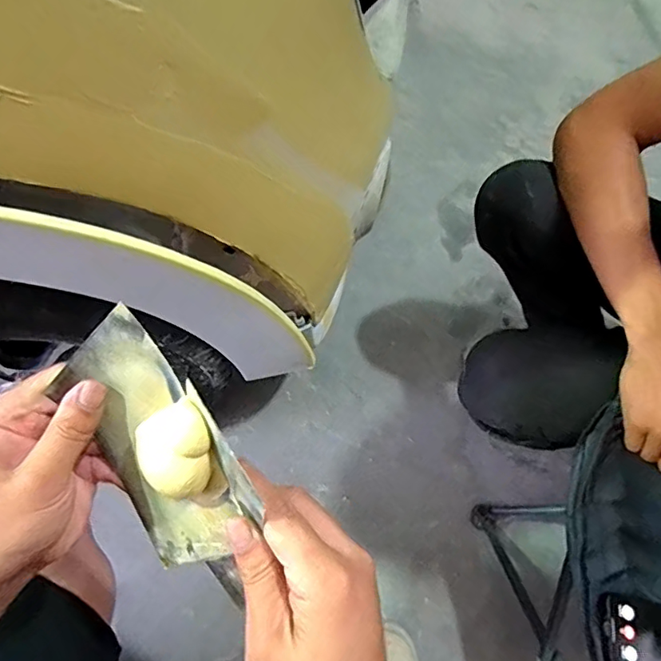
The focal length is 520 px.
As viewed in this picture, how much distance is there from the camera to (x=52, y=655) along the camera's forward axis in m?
0.490

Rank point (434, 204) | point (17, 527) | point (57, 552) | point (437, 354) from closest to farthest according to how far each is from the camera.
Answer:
point (17, 527)
point (57, 552)
point (437, 354)
point (434, 204)

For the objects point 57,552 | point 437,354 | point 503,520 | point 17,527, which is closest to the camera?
point 17,527

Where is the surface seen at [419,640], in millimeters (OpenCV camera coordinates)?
(136, 474, 796)

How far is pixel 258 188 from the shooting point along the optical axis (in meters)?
0.487

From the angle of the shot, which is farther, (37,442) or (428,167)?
(428,167)

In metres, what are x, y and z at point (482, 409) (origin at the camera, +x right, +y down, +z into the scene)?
(0.179, 0.093, 0.614)

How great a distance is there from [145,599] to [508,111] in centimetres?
136.6

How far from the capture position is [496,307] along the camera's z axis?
1085mm

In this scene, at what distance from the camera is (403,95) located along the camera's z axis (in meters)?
1.331

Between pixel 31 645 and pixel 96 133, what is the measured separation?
0.459 meters

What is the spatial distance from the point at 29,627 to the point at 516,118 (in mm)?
1429

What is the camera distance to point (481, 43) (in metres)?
1.527

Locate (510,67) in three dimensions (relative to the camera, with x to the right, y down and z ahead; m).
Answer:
(0.512, -0.748, 1.481)

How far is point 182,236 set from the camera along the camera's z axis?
437 millimetres

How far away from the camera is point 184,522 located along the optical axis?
0.996ft

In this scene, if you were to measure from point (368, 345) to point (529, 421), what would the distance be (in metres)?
0.448

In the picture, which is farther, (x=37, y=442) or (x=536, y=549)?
(x=536, y=549)

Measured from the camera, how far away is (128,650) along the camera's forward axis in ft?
2.410

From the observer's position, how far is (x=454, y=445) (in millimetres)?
946

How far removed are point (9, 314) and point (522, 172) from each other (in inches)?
22.68

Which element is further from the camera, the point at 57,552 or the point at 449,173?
the point at 449,173

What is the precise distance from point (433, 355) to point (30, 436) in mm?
819
